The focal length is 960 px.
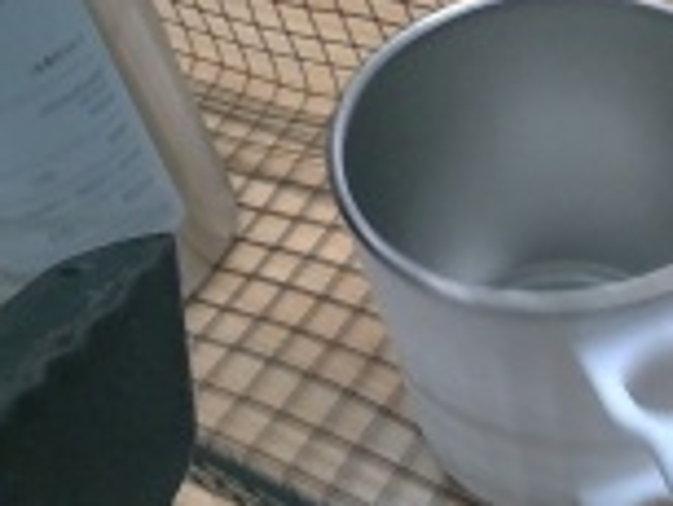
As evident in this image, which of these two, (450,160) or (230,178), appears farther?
(230,178)

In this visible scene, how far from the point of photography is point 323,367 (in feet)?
0.919

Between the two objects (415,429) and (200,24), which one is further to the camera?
(200,24)

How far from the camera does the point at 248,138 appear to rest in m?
0.348

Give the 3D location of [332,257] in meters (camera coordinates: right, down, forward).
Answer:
(0.000, 0.001, 0.305)

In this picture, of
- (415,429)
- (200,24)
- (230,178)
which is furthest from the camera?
(200,24)

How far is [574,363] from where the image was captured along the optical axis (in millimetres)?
164

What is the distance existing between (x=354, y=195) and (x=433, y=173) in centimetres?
4.1

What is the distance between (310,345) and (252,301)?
1.04 inches

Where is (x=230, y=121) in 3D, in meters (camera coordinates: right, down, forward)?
(-0.036, -0.048, 0.356)

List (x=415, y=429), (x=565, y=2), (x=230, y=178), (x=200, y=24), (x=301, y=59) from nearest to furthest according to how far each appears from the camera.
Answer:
(x=565, y=2) < (x=415, y=429) < (x=230, y=178) < (x=301, y=59) < (x=200, y=24)

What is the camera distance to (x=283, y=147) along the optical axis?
341 mm

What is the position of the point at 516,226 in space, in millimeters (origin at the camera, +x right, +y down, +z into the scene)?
(47, -7, 244)

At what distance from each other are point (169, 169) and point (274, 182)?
0.061 metres

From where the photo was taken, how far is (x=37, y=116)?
23.9cm

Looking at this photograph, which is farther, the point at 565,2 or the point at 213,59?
the point at 213,59

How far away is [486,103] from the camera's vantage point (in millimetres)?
221

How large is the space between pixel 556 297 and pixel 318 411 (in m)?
0.128

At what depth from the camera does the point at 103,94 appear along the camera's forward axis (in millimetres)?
248

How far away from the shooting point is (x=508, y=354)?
0.550 feet

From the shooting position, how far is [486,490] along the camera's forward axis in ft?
0.723

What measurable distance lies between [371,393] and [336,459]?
2.1 cm
